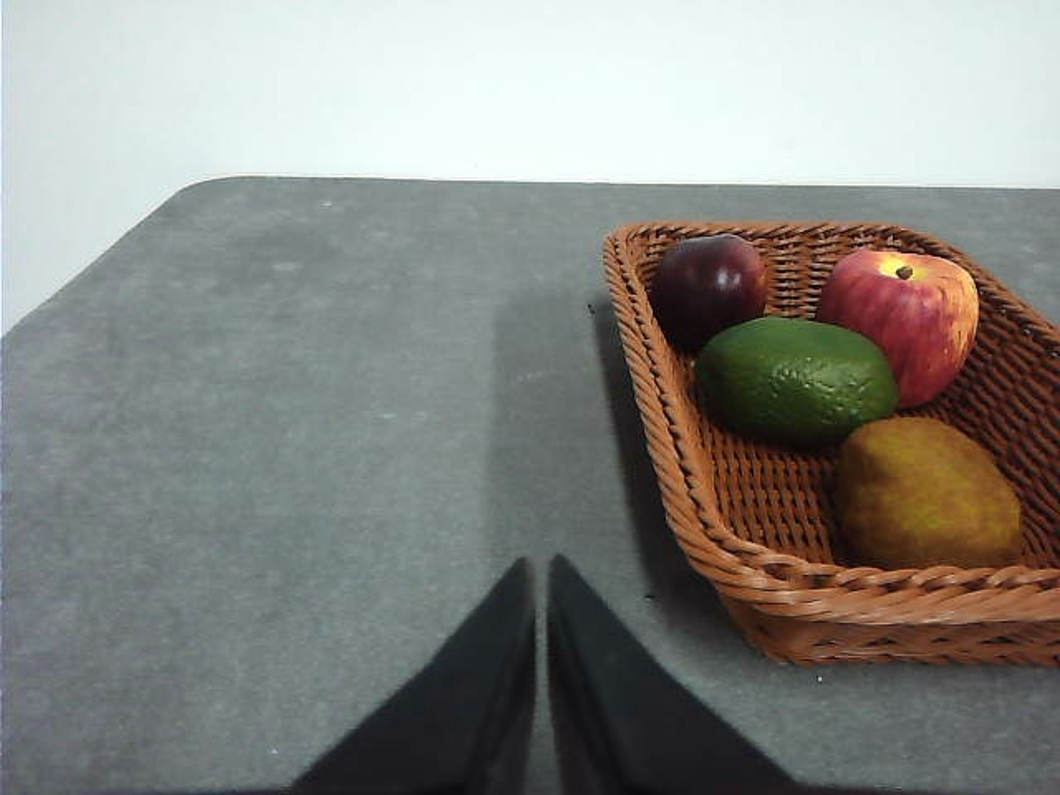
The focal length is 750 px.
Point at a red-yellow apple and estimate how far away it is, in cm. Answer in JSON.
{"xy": [903, 318], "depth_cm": 33.7}
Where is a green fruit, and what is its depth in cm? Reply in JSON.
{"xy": [795, 378], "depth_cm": 31.6}
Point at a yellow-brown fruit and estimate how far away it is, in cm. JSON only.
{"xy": [925, 492], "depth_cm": 26.1}
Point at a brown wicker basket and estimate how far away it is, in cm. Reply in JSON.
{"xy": [779, 580], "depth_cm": 21.6}
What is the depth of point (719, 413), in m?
0.345
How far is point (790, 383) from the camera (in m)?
0.317
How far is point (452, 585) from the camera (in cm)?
27.8
